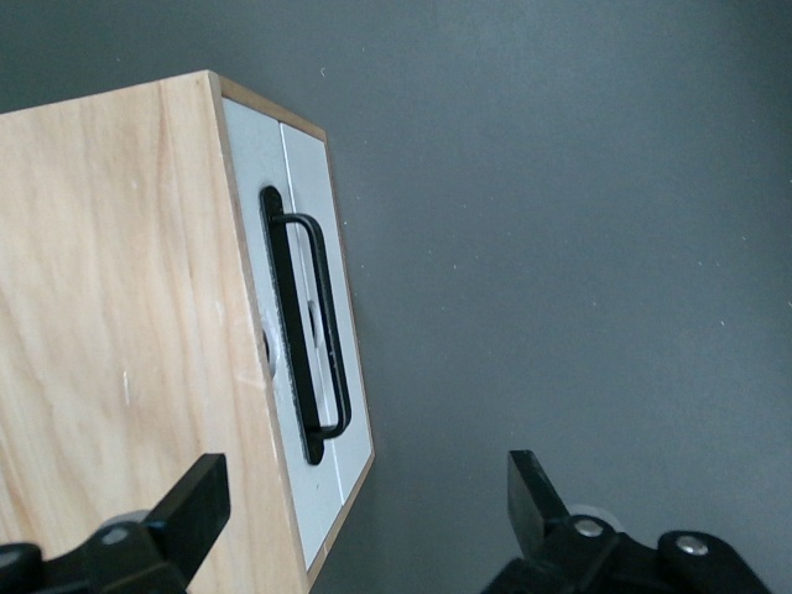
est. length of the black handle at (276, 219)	165 millimetres
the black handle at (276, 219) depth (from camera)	328 millimetres
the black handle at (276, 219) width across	36 millimetres
